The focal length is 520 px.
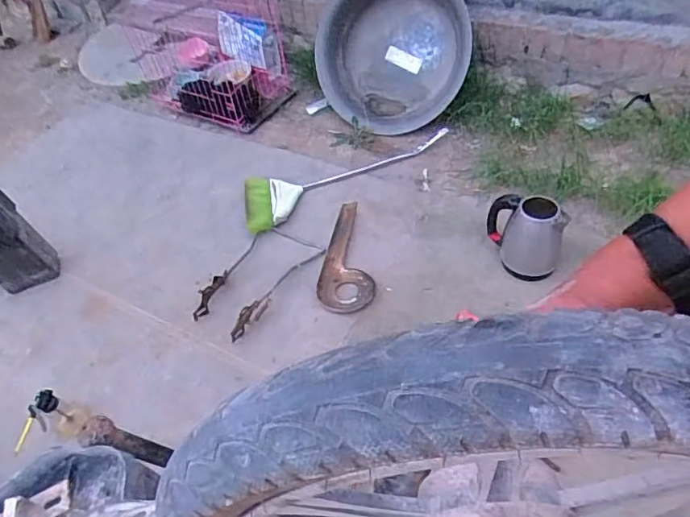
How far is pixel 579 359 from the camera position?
0.176 m

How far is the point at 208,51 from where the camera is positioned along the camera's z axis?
2.194 metres

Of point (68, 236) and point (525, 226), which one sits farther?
point (68, 236)

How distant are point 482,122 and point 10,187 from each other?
6.095ft

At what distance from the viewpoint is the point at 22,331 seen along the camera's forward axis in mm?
1485

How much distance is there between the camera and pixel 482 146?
180.6cm

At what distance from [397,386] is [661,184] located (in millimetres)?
1487

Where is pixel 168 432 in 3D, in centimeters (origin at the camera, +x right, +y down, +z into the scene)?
(-42.8, 42.4, 126.1)

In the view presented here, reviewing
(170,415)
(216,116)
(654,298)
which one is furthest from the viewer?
(216,116)

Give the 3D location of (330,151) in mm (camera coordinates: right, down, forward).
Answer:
(-56, -404, 1962)

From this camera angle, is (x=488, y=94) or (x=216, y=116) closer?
(x=488, y=94)

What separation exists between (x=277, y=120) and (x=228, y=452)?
1991mm

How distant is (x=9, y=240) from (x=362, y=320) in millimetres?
1033

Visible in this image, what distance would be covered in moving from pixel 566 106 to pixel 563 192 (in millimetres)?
404

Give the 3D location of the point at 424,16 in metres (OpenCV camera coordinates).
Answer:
(0.293, -0.893, 1.913)

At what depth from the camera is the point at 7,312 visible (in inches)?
60.90

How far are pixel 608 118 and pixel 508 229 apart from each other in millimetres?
686

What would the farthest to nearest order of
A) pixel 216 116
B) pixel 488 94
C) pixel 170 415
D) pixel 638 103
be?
1. pixel 216 116
2. pixel 488 94
3. pixel 638 103
4. pixel 170 415

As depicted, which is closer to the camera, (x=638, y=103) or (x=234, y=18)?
(x=638, y=103)

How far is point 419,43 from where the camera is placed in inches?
77.35

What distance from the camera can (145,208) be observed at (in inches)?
73.88

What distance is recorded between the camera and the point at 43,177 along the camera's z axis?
214.3 cm

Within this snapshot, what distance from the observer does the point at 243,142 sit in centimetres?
202.6
